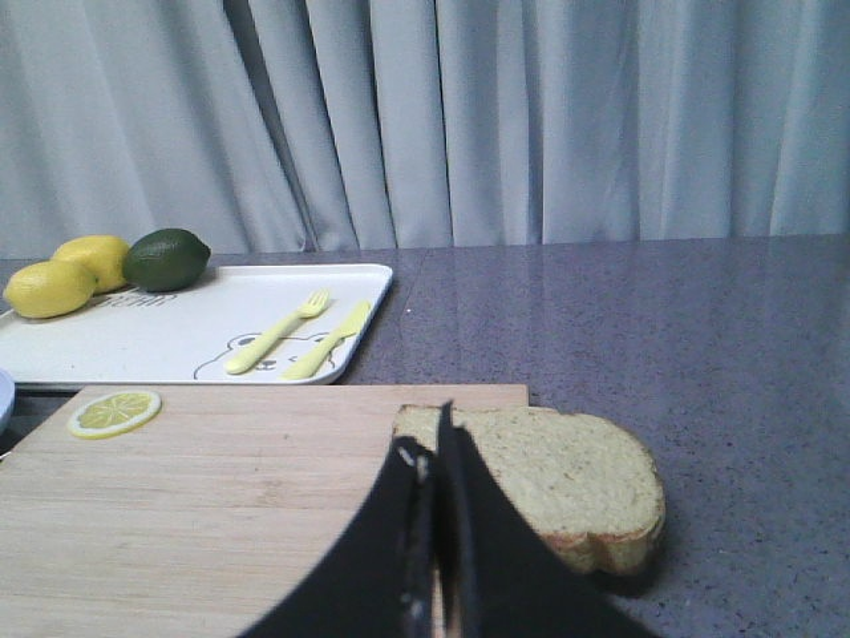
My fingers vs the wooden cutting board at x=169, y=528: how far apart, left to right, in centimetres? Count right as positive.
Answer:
-13.5
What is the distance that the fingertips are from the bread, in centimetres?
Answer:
23.2
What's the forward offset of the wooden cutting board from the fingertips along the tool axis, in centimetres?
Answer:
18.0
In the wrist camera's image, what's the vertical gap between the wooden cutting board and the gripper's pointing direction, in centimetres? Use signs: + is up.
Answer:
-15.8
